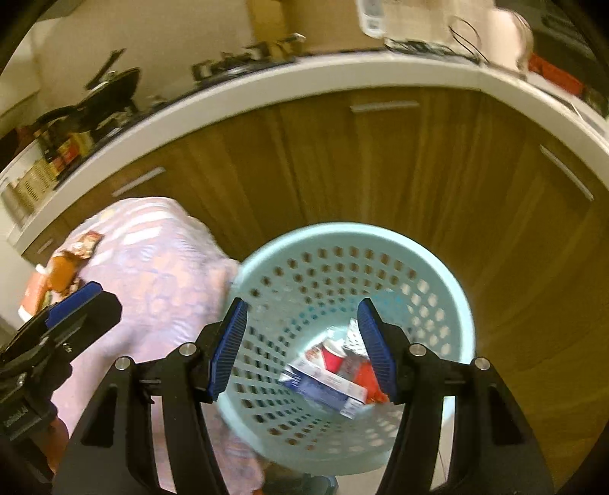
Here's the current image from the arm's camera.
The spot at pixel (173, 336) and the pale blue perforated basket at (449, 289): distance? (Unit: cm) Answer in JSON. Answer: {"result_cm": 26.8}
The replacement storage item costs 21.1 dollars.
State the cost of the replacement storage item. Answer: The replacement storage item costs 21.1 dollars.
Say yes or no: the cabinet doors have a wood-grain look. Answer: Yes, they do.
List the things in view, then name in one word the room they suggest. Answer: Kitchen
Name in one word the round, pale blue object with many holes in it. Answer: Basket
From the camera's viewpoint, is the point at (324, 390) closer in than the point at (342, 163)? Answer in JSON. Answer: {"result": true}
